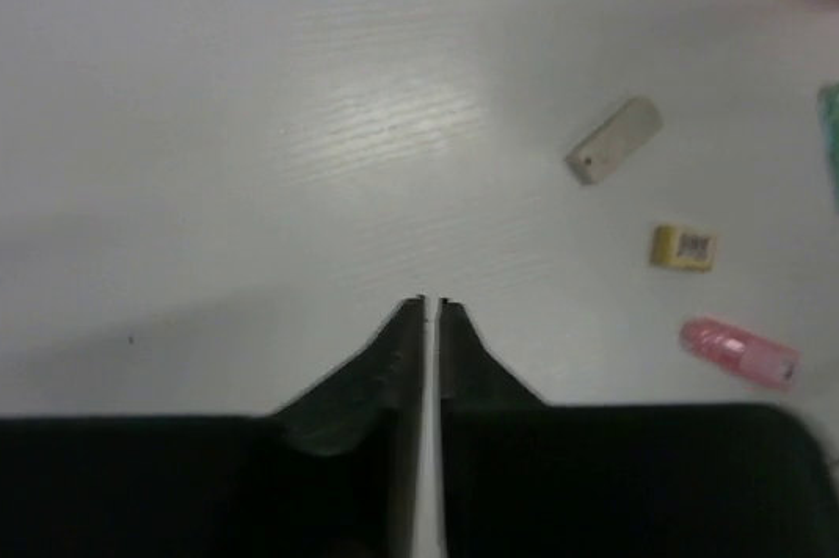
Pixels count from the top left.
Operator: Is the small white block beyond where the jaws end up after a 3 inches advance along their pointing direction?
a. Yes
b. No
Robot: a
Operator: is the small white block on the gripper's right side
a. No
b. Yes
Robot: b
